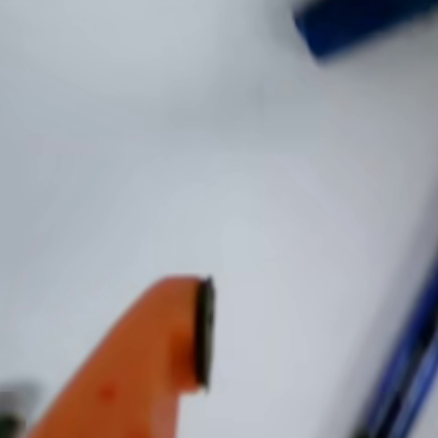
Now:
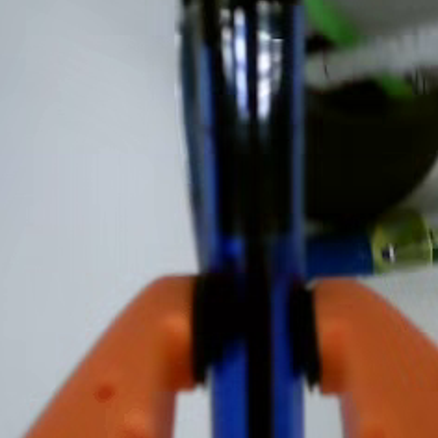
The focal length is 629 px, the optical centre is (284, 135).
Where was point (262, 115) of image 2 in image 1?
moved
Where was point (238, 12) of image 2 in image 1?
moved
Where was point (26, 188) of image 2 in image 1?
out of view
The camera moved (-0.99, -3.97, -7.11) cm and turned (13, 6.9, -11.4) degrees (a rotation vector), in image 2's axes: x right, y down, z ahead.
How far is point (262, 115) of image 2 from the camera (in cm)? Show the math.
In image 1: it moved, so can't triangulate
Depth by eye ≈ 8.9 cm
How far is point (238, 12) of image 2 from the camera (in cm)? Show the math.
In image 1: it moved, so can't triangulate
Depth by eye ≈ 8.6 cm
